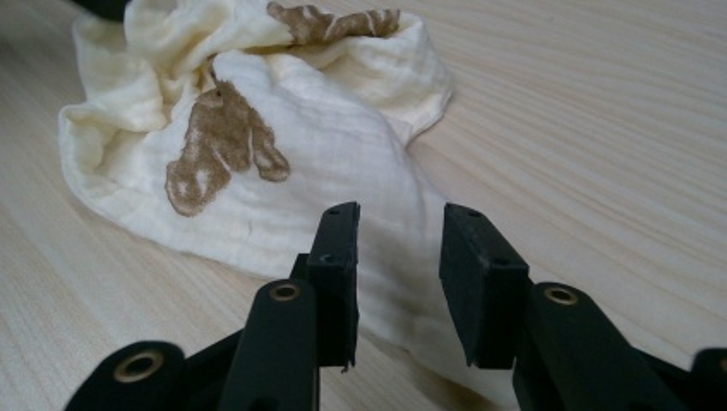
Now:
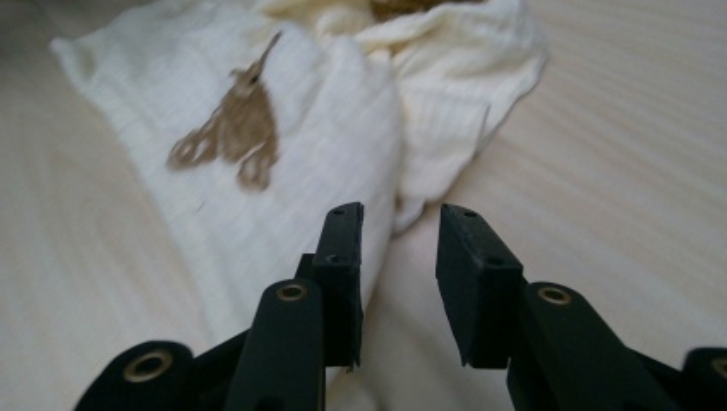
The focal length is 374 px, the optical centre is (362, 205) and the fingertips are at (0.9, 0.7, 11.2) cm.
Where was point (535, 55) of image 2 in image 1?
[438, 91]
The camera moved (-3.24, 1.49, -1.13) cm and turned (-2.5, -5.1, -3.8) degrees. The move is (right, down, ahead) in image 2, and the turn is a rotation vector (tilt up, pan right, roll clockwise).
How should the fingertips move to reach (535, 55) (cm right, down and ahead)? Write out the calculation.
Match in image 1: (438, 91)
Lens distortion: small
Without the rotation = (438, 91) rotated by (2.5, 5.1, 3.8) degrees = (483, 77)
Disparity in x = 483 − 535 = -52 px
Pixels from centre = 483 − 362 = 121 px
Depth = (focal length × move right − pixels from centre × move ahead) ÷ disparity = (374 × (-3.24) − 121 × (-1.13)) ÷ (-52) = (-1211.76 − (-136.73)) ÷ (-52) = -1075.03 ÷ (-52) = 20.7 cm
Right of the camera = (x − centre x) × depth ÷ focal length = (535 − 362) × 20.7 ÷ 374 = 9.6 cm
Down from the camera = (y − centre y) × depth ÷ focal length = (55 − 205) × 20.7 ÷ 374 = -8.3 cm
Offset = (right, down, depth) − fingertips = (9.6, -8.3, 20.7) − (0.9, 0.7, 11.2) = (8.7, -9.0, 9.5) cm
Between the fingers? no
